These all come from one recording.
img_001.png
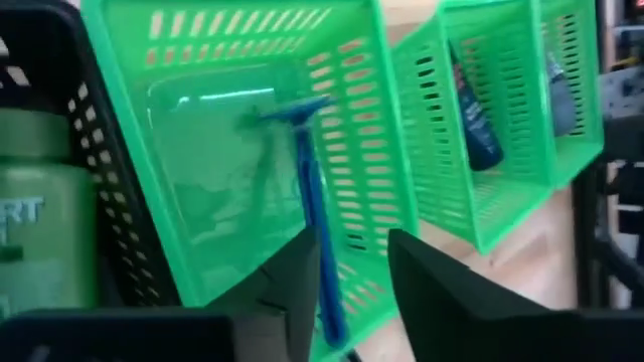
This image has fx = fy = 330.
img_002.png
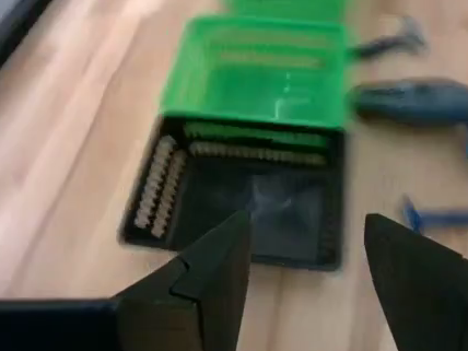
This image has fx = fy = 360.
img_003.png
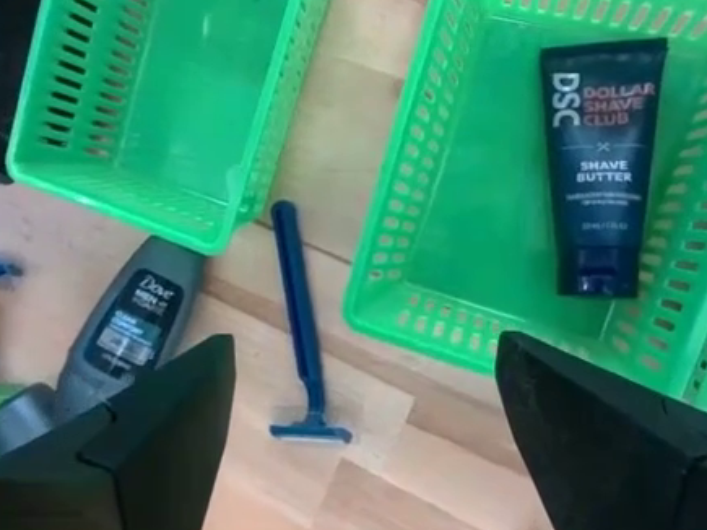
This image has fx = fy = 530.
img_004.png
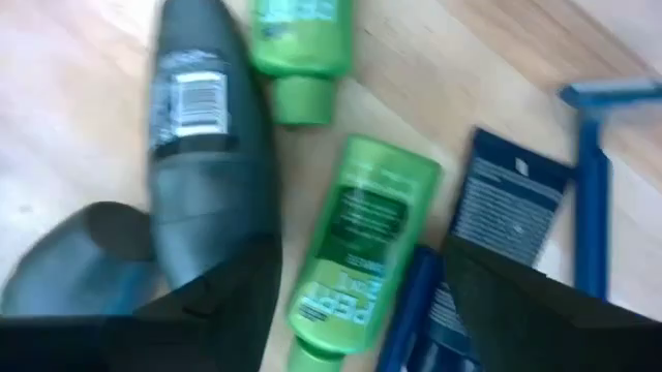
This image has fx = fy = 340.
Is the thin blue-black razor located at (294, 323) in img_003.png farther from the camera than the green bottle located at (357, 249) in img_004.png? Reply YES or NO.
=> YES
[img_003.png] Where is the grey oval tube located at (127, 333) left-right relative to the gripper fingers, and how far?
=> left 10 centimetres
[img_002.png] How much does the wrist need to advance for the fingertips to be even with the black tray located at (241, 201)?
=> 18 centimetres
